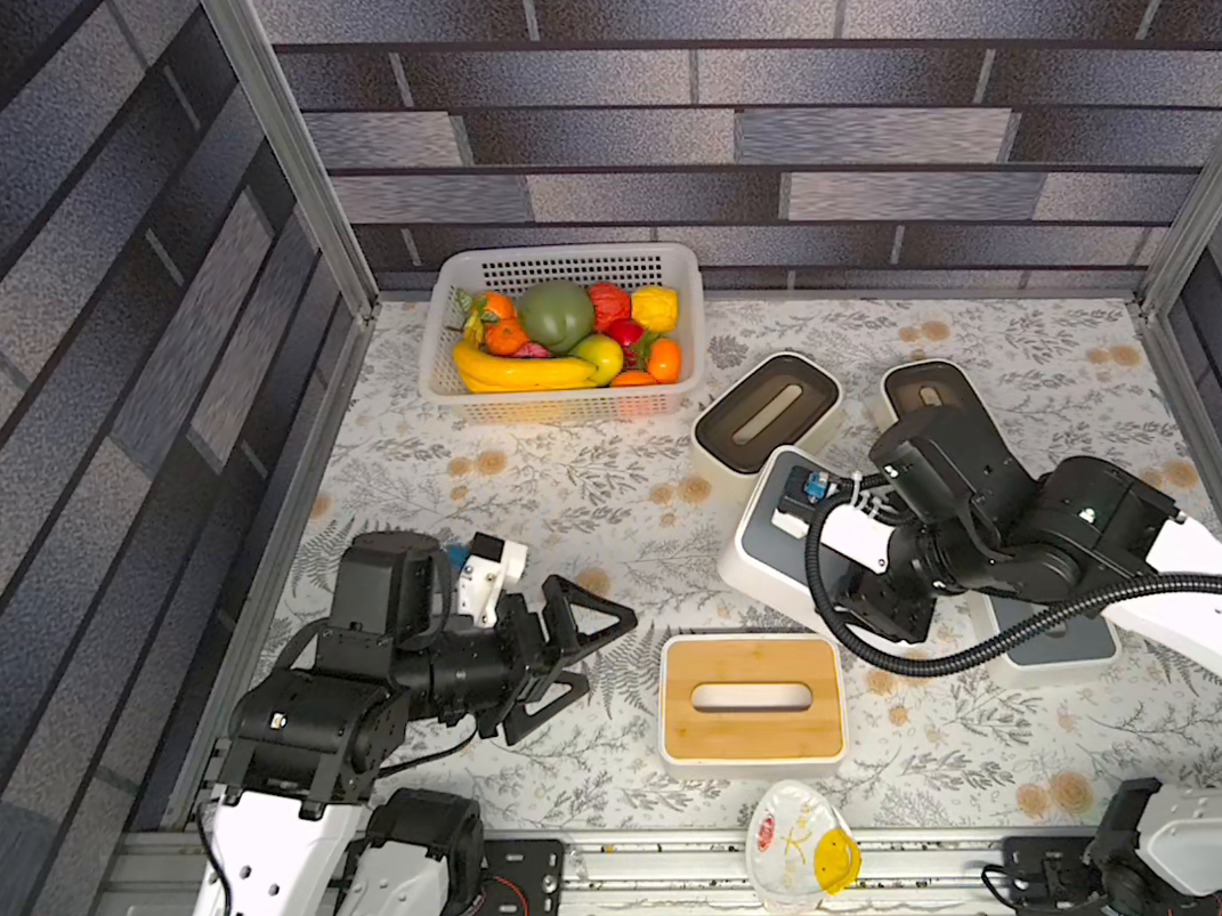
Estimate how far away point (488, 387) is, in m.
1.014
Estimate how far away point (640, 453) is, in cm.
106.0
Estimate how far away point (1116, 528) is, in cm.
46.9
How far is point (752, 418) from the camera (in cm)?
102.1
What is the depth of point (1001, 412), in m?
1.111
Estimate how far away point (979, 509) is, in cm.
51.2
